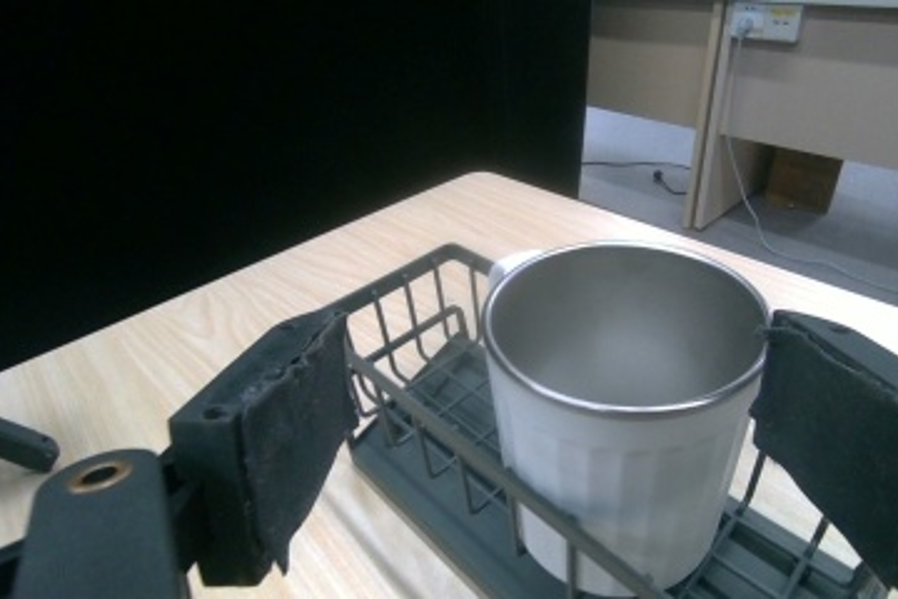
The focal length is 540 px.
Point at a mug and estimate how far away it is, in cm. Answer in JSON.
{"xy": [622, 323], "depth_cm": 21.1}
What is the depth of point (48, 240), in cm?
76.8
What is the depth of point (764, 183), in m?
1.945
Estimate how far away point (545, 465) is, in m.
0.157
